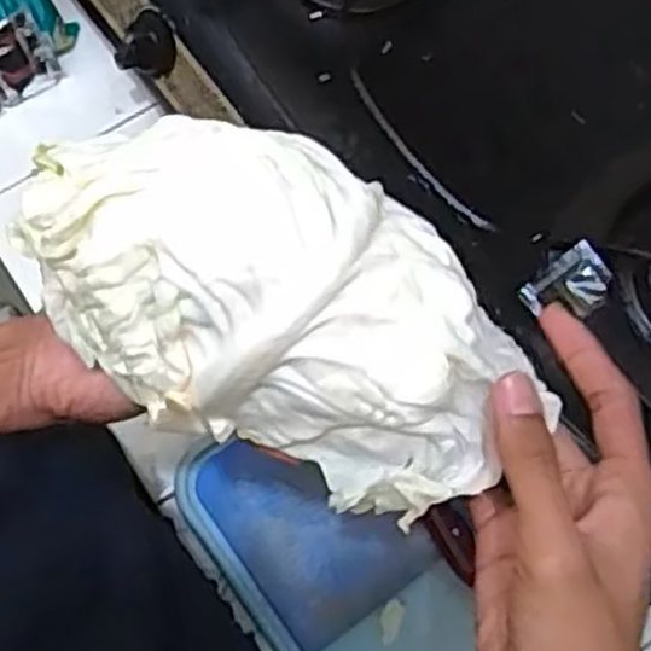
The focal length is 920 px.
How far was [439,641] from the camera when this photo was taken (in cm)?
68.6

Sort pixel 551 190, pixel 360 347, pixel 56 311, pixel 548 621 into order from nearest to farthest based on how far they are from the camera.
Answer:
pixel 548 621, pixel 360 347, pixel 56 311, pixel 551 190

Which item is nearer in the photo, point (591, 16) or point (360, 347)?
point (360, 347)

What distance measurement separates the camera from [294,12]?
708 mm

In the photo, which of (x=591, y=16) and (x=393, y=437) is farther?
(x=591, y=16)

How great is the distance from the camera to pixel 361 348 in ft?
1.135

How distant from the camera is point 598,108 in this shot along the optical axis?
695mm

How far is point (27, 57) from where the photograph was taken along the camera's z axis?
78.2cm

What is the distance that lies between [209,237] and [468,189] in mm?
374

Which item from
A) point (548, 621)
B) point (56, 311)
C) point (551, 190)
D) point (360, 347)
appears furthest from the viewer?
point (551, 190)

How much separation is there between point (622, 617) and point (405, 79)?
47.6 cm

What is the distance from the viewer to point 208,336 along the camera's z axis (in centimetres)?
36.5

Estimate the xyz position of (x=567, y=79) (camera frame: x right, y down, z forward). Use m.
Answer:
(0.184, -0.187, 0.701)

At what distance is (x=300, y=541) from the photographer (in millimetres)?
689

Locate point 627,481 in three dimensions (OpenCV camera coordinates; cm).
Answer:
(11.4, 5.9, 34.8)

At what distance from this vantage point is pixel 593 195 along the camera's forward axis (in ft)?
2.205

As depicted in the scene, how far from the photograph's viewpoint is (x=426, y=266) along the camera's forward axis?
1.166 feet

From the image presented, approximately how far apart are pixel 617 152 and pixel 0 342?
46.1 centimetres

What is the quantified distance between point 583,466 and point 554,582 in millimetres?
72

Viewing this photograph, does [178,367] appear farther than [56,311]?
No

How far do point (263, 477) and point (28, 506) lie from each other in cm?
28.9

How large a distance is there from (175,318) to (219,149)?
6.7 centimetres

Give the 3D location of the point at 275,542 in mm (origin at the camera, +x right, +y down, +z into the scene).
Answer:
(-37, 164, 690)
